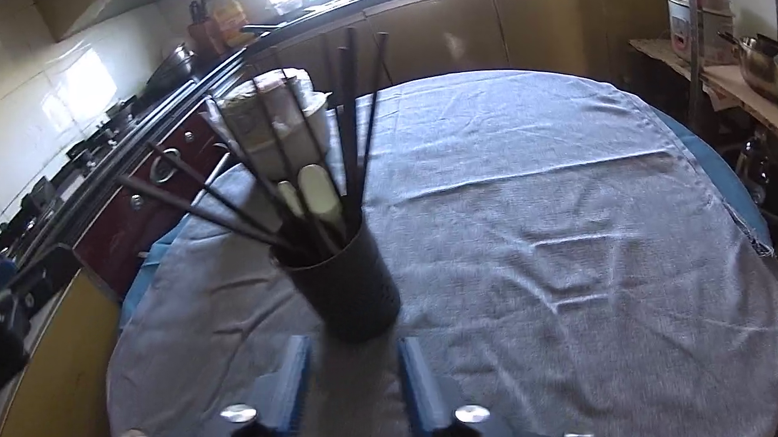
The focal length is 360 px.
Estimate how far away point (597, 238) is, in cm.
28.1
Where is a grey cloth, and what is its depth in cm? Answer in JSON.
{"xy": [571, 267], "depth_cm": 27.5}
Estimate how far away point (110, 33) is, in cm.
109.7
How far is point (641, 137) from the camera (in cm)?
33.9
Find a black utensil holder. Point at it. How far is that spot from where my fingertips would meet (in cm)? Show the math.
Where the fingertips would meet: pixel (353, 350), depth: about 12.9 cm
Black utensil holder: pixel (351, 291), depth: about 27.0 cm
Forward = object depth - fingertip depth = 27.0 - 12.9 = 14.1 cm
Right of the fingertips: about 0.0 cm
Down from the fingertips: about -0.6 cm
Total distance = sqrt(forward^2 + right^2 + down^2) = sqrt(14.1^2 + 0.0^2 + (-0.6)^2) = 14.1 cm
